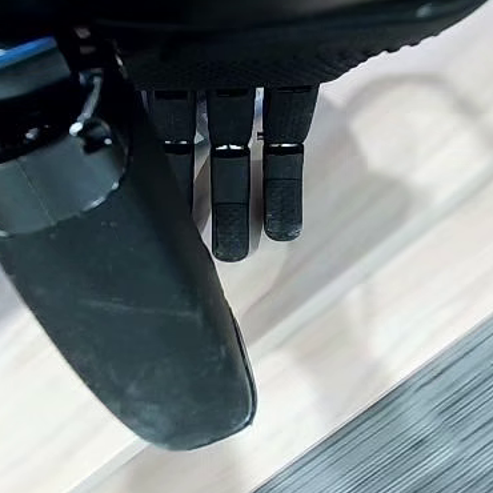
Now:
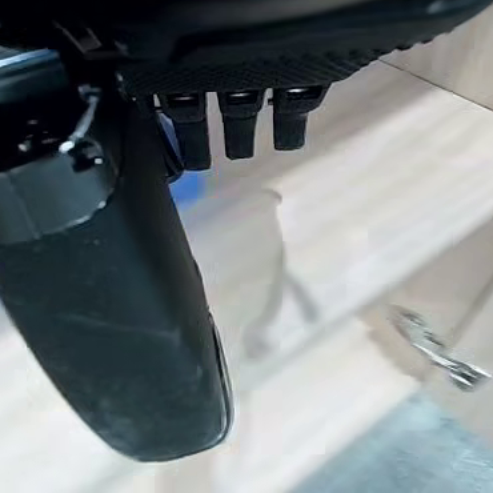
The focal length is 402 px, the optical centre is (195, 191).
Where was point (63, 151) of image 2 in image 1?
moved
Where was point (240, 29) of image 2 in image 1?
on the gripper
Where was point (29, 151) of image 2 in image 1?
on the gripper
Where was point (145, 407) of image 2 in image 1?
on the gripper
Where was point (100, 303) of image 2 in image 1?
on the gripper
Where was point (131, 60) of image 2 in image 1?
on the gripper
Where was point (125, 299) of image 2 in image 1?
on the gripper
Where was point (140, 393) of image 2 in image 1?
on the gripper
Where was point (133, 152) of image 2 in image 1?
on the gripper
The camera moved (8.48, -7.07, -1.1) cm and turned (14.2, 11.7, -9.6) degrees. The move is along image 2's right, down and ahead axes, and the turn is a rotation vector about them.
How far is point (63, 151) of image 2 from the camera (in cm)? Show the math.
In image 1: it moved, so can't triangulate
Depth ~ 5.4 cm
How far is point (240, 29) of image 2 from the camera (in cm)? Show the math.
In image 1: it moves with the camera, so can't triangulate
Depth ~ 5.2 cm
